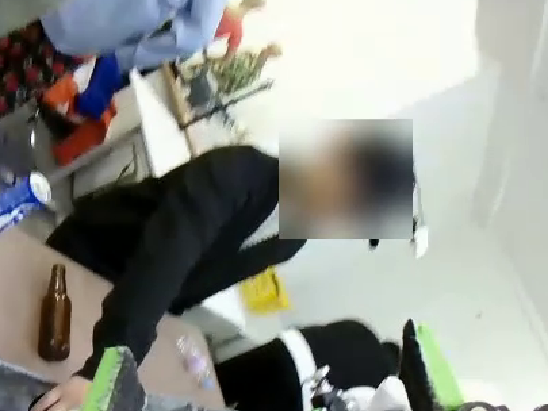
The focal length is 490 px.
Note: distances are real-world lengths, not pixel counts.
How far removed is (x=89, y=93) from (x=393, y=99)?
5.213 ft

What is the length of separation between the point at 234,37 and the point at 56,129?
1.521 metres

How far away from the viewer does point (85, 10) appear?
1.361m

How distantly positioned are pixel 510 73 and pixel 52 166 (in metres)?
2.678

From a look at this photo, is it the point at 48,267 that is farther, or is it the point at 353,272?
the point at 353,272

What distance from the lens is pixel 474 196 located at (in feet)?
11.571

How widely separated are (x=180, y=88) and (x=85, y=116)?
80.6 centimetres

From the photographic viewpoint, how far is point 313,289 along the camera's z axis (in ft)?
12.874

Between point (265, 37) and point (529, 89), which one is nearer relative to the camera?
point (529, 89)

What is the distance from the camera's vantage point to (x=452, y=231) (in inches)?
144.92

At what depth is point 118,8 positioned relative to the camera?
4.509 feet

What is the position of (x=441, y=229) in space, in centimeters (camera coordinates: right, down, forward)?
(132.3, 18.1, 372.0)

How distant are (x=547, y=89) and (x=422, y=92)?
710mm

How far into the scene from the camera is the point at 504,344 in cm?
328.1

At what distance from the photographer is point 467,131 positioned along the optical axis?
2853 mm

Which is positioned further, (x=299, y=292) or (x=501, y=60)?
(x=299, y=292)

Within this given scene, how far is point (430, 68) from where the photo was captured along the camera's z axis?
247.3 cm

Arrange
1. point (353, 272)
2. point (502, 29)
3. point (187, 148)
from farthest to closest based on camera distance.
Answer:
point (353, 272), point (187, 148), point (502, 29)

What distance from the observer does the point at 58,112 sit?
2.169 m

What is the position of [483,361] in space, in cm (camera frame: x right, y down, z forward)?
(156.5, 114.2, 329.1)

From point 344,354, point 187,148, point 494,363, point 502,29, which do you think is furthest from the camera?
point 494,363

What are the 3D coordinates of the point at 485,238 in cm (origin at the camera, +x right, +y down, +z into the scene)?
(164.4, 24.9, 358.1)

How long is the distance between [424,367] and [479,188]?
3.568 metres
